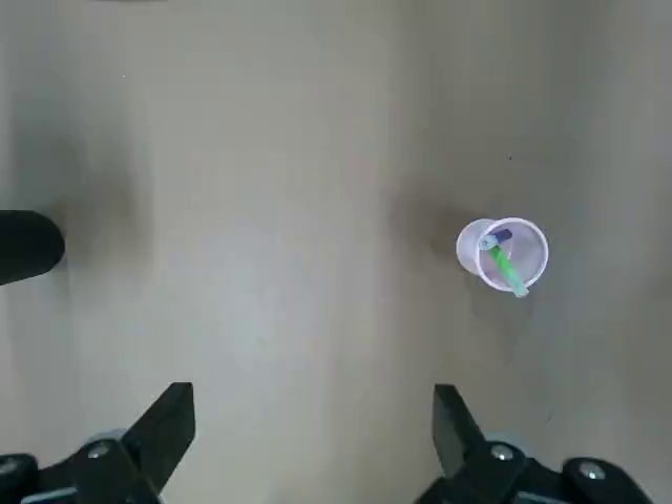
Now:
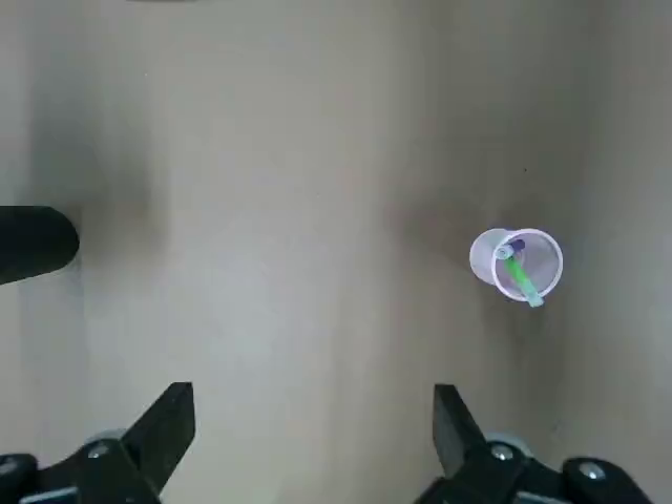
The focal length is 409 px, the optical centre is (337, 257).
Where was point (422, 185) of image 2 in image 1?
[406, 178]
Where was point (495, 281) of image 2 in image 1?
[479, 272]
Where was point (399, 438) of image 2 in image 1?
[390, 433]
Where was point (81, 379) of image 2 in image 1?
[70, 381]
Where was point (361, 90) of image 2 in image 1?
[341, 85]
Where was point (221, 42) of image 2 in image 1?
[199, 40]
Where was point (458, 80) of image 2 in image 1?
[439, 71]
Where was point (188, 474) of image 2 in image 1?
[180, 474]
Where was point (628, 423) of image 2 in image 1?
[621, 413]
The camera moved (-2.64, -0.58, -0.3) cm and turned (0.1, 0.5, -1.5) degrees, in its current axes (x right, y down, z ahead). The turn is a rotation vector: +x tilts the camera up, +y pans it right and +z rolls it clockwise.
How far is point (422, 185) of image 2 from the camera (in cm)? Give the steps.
In image 1: (406, 178)
Lens distortion: small
With the camera's turn undone = (406, 178) rotated by (-0.1, -0.5, 1.5) degrees = (404, 181)
Disparity in x = 404 - 422 = -18 px
Pixels from centre = 404 - 337 = 67 px
Depth = (focal length × move right - pixels from centre × move ahead) / disparity = (409 × (-2.64) - 67 × (-0.3)) / (-18) = (-1079.76 - (-20.1)) / (-18) = -1059.66 / (-18) = 58.9 cm
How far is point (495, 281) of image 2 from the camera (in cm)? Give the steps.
In image 1: (479, 272)
Lens distortion: small
With the camera's turn undone = (479, 272) rotated by (-0.1, -0.5, 1.5) degrees = (475, 276)
Disparity in x = 475 - 495 = -20 px
Pixels from centre = 475 - 337 = 138 px
Depth = (focal length × move right - pixels from centre × move ahead) / disparity = (409 × (-2.64) - 138 × (-0.3)) / (-20) = (-1079.76 - (-41.4)) / (-20) = -1038.36 / (-20) = 51.9 cm
